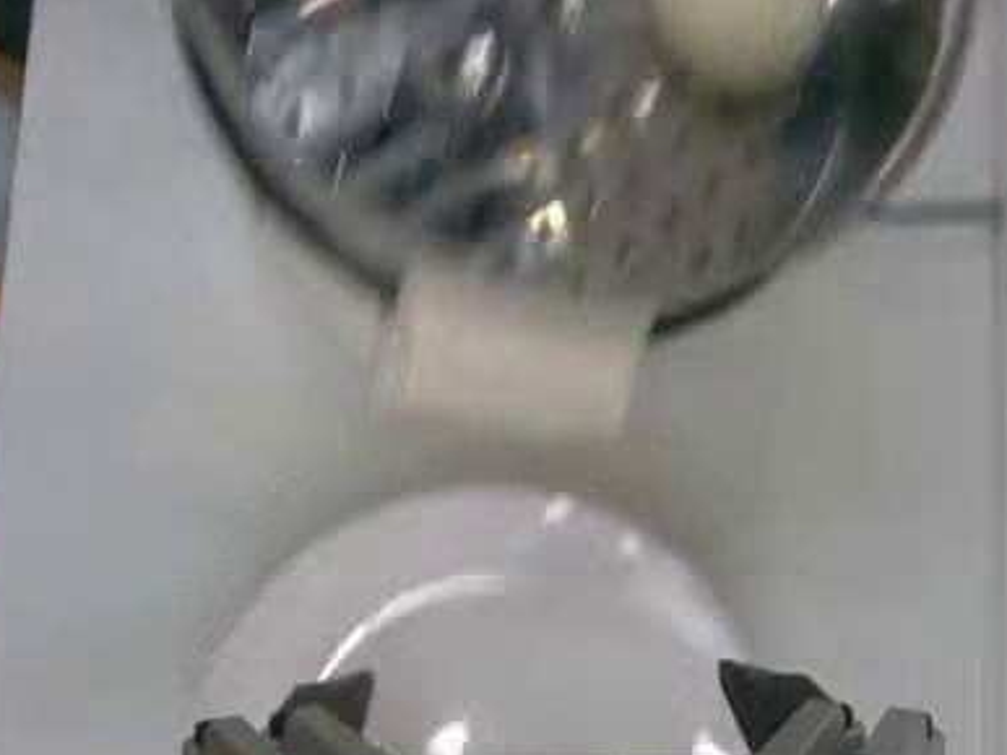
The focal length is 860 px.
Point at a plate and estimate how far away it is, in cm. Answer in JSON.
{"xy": [537, 628], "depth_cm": 47.2}
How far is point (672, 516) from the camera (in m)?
0.498
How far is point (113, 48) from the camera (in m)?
0.470
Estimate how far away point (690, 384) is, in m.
0.508
